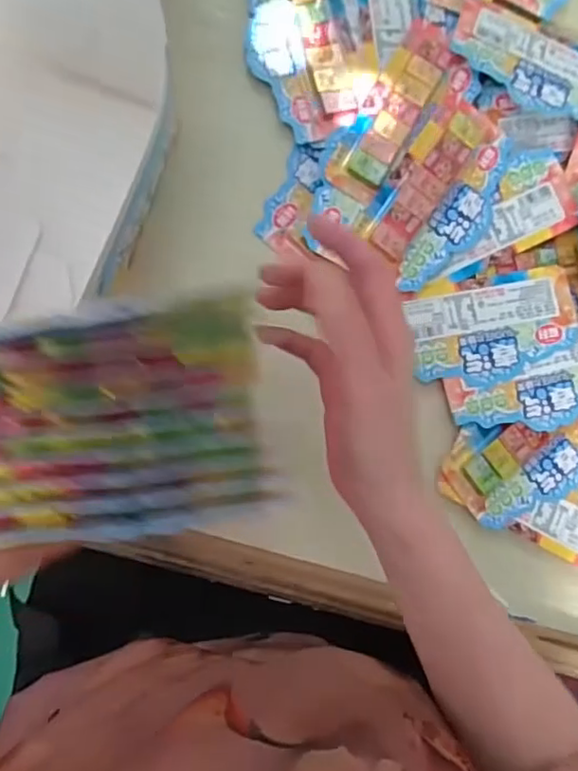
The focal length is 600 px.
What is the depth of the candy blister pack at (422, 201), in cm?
43.8
